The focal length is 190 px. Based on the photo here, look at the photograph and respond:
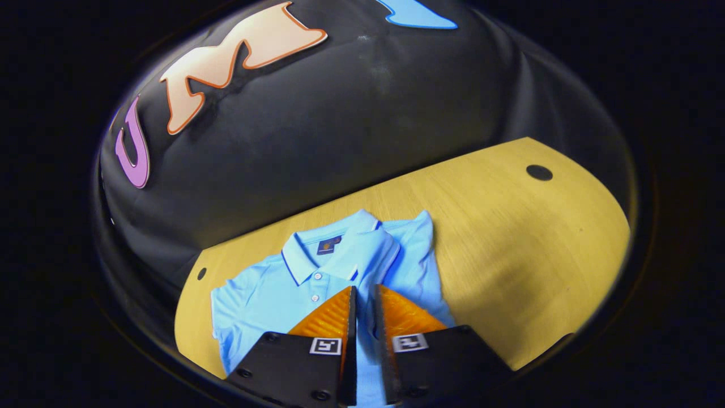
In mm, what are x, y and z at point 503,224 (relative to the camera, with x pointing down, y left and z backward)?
(24, -183, -183)

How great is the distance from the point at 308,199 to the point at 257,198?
0.374ft

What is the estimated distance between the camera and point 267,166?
11.74 inches

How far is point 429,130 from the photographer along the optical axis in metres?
0.297

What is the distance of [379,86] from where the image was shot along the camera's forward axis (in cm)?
23.4

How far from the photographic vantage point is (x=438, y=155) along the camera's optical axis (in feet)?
1.108

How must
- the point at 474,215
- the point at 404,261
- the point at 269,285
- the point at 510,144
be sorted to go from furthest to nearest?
the point at 510,144, the point at 269,285, the point at 474,215, the point at 404,261

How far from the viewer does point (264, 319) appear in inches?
7.09

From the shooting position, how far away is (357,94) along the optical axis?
0.240 metres

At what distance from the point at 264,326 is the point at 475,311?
0.259 m

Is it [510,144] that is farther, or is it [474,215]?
[510,144]

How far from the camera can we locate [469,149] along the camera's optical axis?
33.5 centimetres

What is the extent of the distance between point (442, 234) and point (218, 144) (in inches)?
16.58

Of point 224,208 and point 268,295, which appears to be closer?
point 268,295

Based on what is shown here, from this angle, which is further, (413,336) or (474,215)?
(474,215)

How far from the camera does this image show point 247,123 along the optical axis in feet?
0.768

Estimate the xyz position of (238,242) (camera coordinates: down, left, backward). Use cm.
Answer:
(10.5, 33.4, -39.5)

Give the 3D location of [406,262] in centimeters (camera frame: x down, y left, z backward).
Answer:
(6.7, -4.8, -18.5)

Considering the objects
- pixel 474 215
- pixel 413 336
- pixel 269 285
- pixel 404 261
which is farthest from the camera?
pixel 269 285

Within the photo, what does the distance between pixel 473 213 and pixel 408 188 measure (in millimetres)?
134

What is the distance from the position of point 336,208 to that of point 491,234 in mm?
277

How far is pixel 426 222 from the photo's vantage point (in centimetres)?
20.4

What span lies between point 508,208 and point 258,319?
0.403 meters
